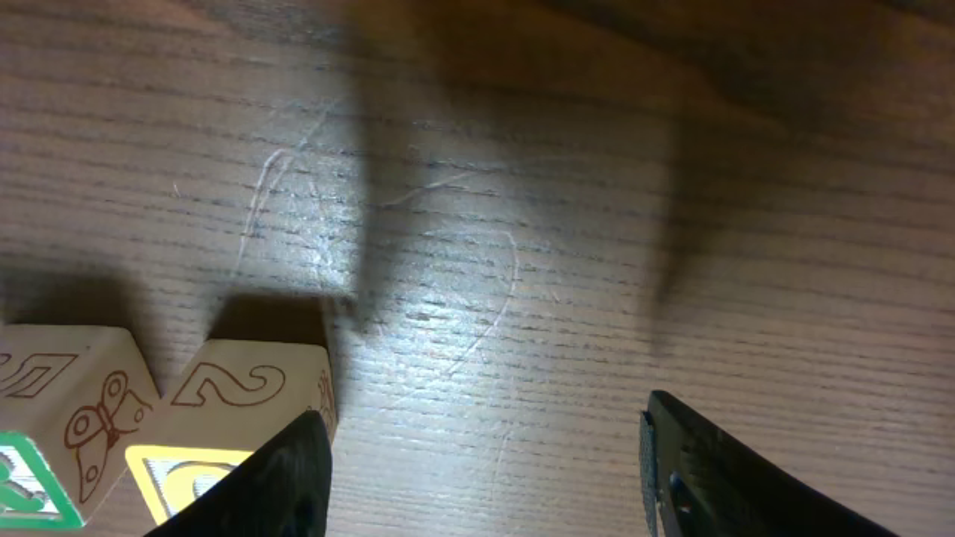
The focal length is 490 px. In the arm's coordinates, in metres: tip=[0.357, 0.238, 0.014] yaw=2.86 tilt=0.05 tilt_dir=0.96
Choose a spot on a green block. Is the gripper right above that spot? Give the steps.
Green block: at (38, 507)
Going straight down, the gripper lands at: (474, 368)
Error right in the image ≈ -0.086 m
Error up in the image ≈ -0.012 m
Image right, in the arm's axes = (cos(yaw), sin(yaw)) = (cos(2.86), sin(2.86)) = (-0.961, 0.278)
Image up, in the arm's axes = (-sin(yaw), cos(yaw)) = (-0.278, -0.961)
Move = error right · image right + error up · image up = -0.086 · (-0.961, 0.278) + (-0.012) · (-0.278, -0.961) = (0.086, -0.012) m
Goal = tip + move = (0.357, 0.238) + (0.086, -0.012) = (0.443, 0.226) m
Length of the move = √(0.086² + (-0.012)²) = 0.087 m
Lined up (within 0.02 m)? 0.087 ≥ 0.02, so no
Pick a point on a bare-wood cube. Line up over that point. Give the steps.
Bare-wood cube: at (254, 382)
Going straight down, the gripper lands at: (474, 368)
Error right in the image ≈ -0.046 m
Error up in the image ≈ 0.007 m, after correcting for the viewing angle (in raw pixels, the point is below the landing spot)
Image right, in the arm's axes = (cos(yaw), sin(yaw)) = (cos(2.86), sin(2.86)) = (-0.961, 0.278)
Image up, in the arm's axes = (-sin(yaw), cos(yaw)) = (-0.278, -0.961)
Move = error right · image right + error up · image up = -0.046 · (-0.961, 0.278) + 0.007 · (-0.278, -0.961) = (0.042, -0.020) m
Goal = tip + move = (0.357, 0.238) + (0.042, -0.020) = (0.399, 0.218) m
Length of the move = √(0.042² + (-0.020)²) = 0.047 m
Already lined up (within 0.02 m)? 0.047 ≥ 0.02, so no
